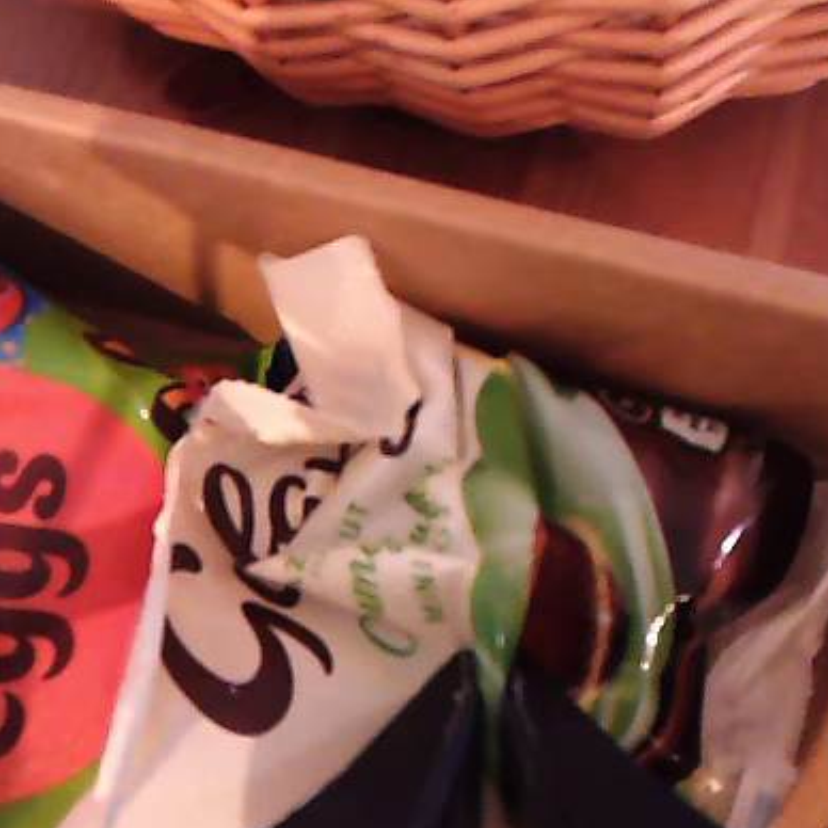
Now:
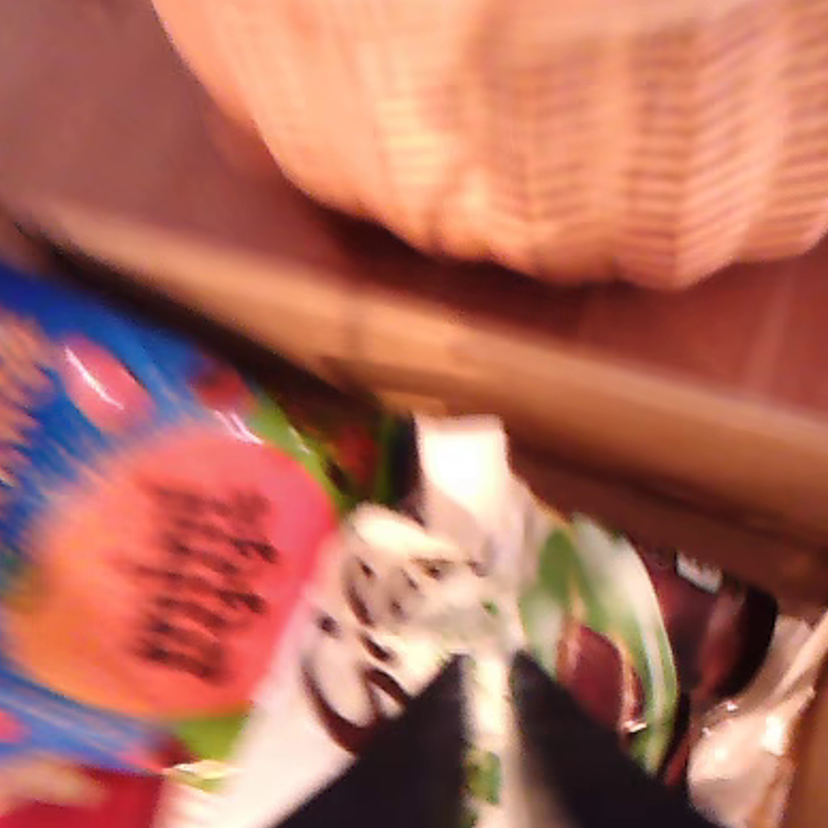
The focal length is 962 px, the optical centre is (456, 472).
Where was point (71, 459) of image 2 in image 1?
out of view
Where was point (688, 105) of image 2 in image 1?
out of view
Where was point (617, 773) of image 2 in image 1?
on the gripper
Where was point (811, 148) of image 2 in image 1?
out of view
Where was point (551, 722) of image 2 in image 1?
on the gripper
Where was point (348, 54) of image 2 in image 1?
out of view
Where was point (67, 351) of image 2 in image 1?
out of view
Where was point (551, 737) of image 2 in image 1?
on the gripper
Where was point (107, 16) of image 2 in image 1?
out of view
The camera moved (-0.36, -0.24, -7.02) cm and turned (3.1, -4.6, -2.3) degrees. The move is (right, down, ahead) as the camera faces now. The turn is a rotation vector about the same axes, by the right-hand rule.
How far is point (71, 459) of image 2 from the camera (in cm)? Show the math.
Match in image 1: out of view, so can't triangulate
Depth ~ 19.1 cm
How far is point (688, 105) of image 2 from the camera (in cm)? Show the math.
Match in image 1: out of view, so can't triangulate
Depth ~ 18.3 cm
